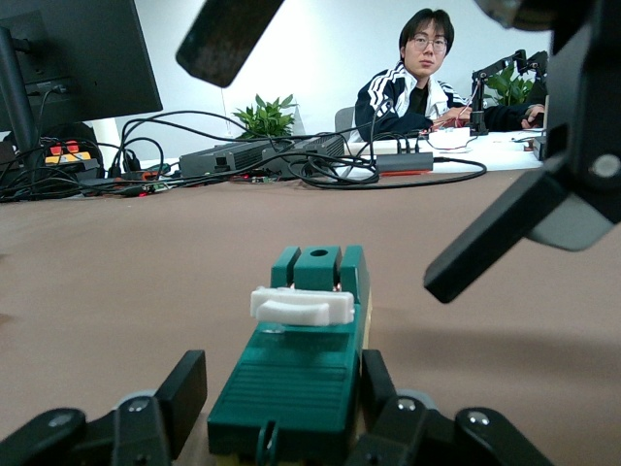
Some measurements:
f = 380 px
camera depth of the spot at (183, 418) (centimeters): 12.8
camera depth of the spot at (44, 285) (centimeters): 31.4
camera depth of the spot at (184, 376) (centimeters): 13.1
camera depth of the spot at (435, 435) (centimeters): 10.5
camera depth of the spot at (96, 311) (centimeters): 26.1
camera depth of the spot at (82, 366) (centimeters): 20.0
